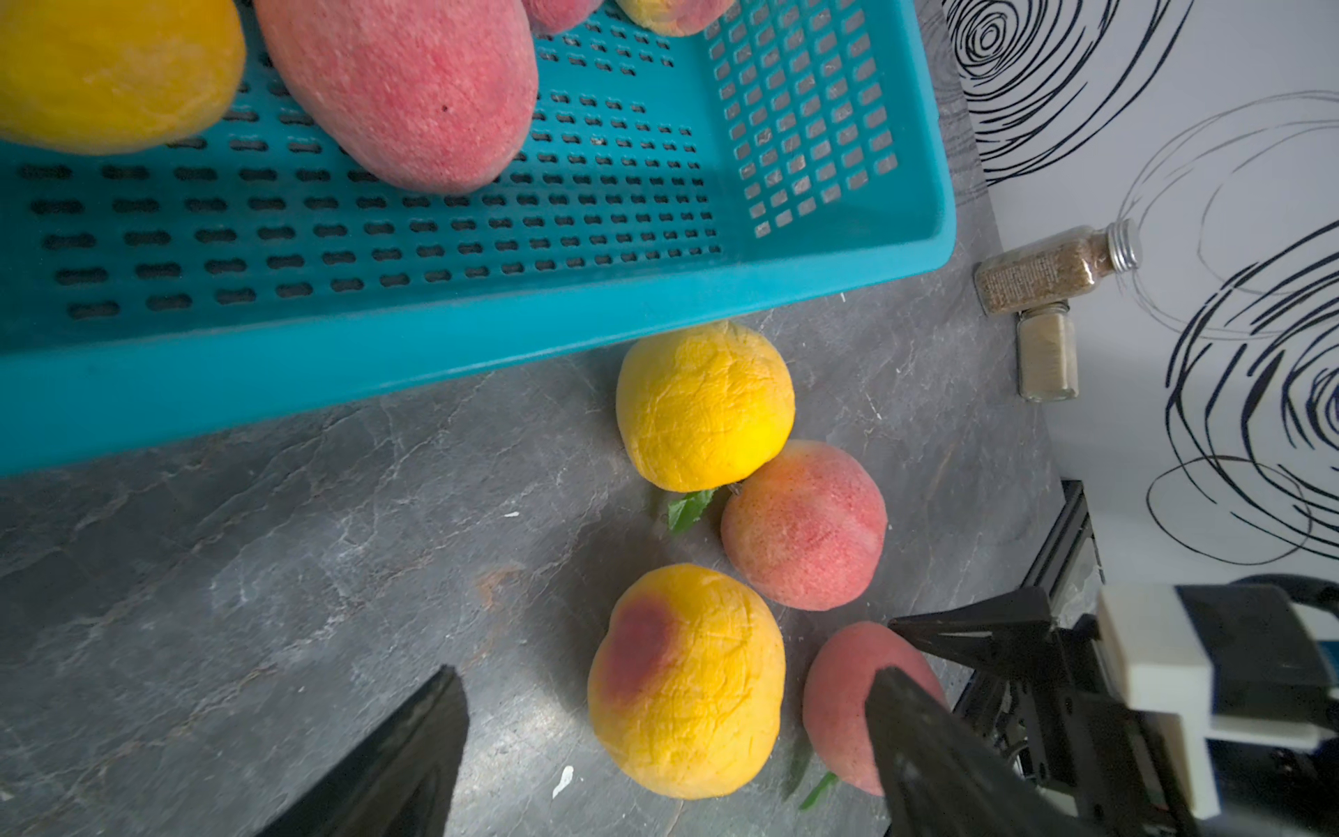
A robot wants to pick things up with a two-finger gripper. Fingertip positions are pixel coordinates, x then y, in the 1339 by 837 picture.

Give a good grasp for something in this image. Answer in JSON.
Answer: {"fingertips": [[656, 810], [726, 557]]}

